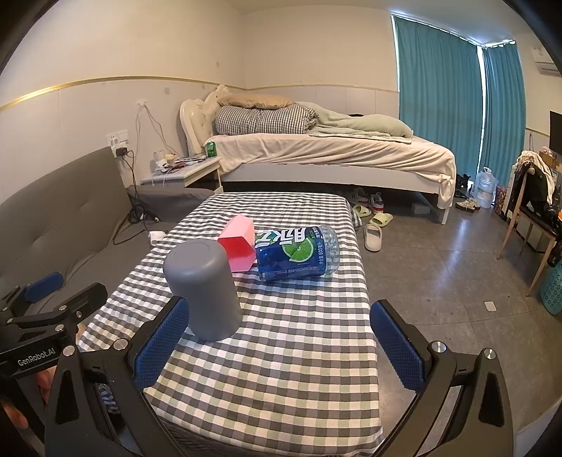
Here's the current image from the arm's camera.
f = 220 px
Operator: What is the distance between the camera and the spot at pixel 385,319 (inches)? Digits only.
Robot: 3.4
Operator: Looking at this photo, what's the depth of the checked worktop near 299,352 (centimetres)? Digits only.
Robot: 20.8
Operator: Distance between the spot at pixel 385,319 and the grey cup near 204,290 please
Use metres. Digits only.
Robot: 0.158
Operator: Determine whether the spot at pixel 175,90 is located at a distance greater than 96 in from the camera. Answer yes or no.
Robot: no
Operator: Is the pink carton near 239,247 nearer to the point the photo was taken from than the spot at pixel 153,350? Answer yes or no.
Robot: no
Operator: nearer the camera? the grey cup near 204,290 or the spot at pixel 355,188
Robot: grey cup near 204,290
